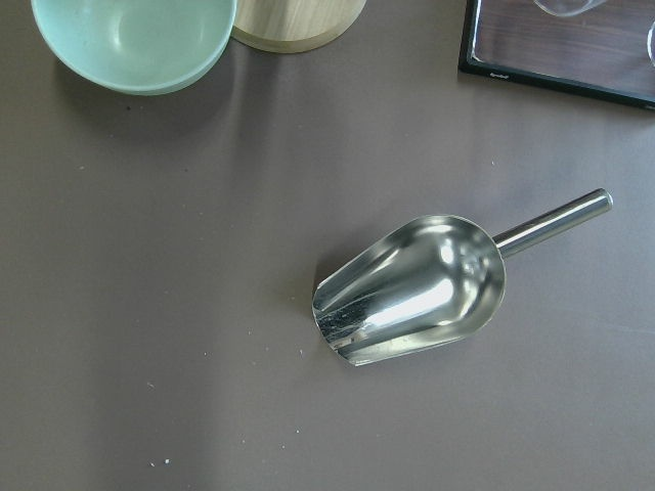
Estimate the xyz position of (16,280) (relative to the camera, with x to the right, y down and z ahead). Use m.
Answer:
(-0.234, 0.028, 0.355)

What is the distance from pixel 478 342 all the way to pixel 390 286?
3.78 inches

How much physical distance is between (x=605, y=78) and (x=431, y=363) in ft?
0.942

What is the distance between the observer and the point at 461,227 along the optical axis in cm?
35.8

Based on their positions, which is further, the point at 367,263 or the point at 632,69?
the point at 632,69

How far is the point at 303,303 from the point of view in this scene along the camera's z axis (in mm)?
380

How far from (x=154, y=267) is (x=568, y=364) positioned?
352 mm

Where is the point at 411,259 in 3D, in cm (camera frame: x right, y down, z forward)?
(6.4, 1.2, 36.5)

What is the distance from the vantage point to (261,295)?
14.79 inches

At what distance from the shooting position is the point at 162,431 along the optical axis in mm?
363

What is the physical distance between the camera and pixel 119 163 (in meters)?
0.367

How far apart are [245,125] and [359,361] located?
20.8cm

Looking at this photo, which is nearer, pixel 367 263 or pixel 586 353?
pixel 367 263

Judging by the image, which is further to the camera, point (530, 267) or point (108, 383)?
point (530, 267)

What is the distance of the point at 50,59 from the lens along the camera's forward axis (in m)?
0.363

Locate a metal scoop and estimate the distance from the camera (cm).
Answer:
(413, 289), 36.7 cm

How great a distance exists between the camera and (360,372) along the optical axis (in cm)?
38.3

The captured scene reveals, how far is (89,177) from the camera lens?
1.193ft
